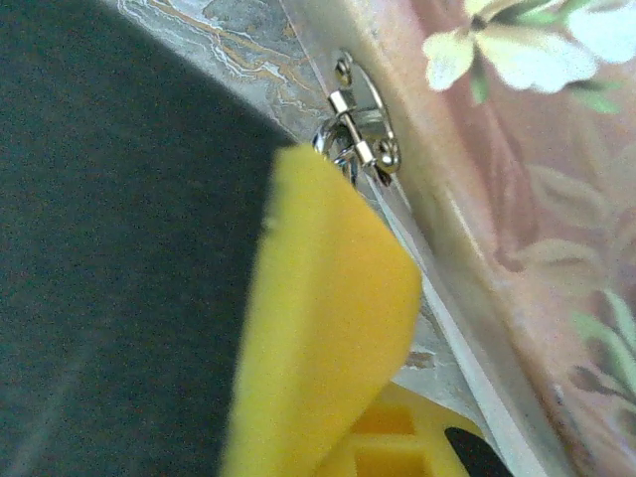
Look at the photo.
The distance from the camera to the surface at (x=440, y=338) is 14 cm.
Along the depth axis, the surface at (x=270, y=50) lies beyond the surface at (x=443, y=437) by 9 cm.
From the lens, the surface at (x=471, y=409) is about 13 cm away.
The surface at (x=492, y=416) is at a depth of 13 cm.
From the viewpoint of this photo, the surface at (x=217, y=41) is 15 cm away.
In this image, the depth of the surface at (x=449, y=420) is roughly 7 cm.
